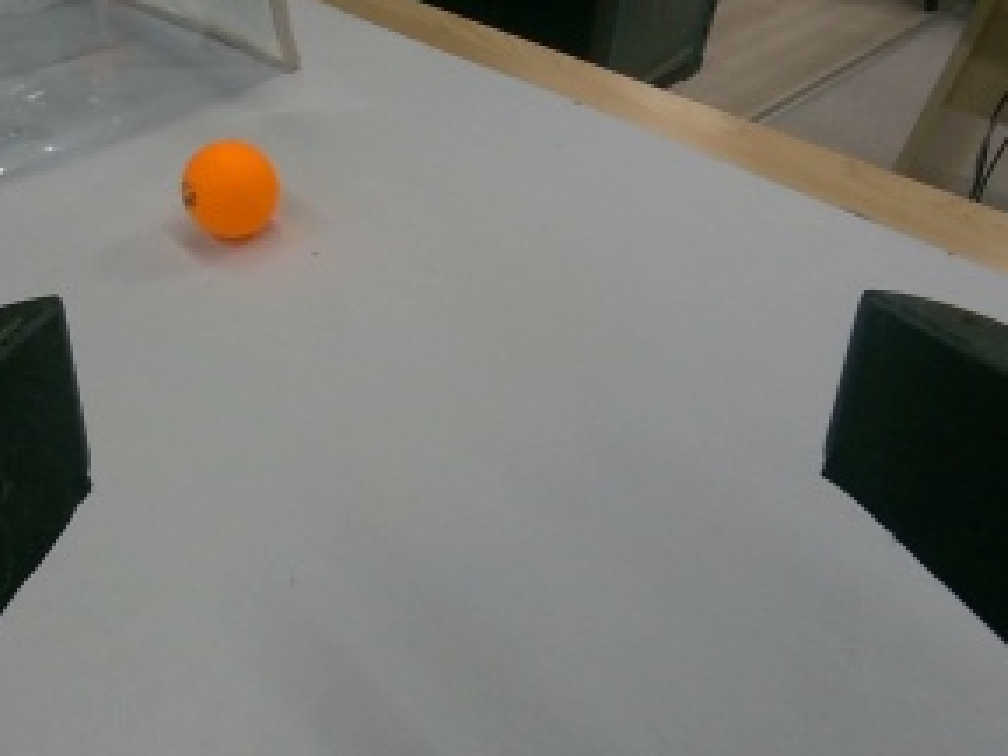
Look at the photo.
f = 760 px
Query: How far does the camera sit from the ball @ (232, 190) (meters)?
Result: 0.306
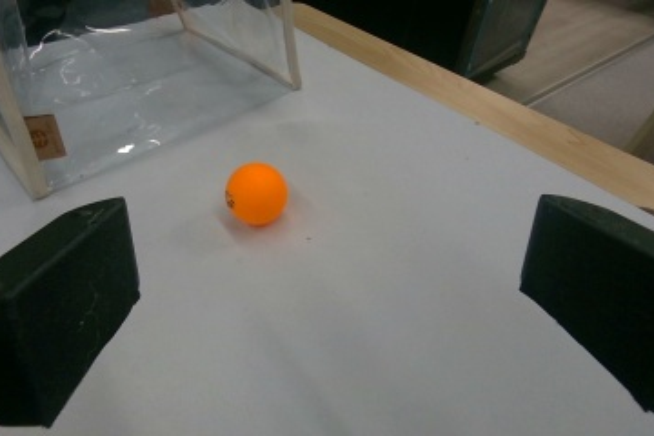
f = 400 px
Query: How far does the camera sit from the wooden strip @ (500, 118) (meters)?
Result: 0.393
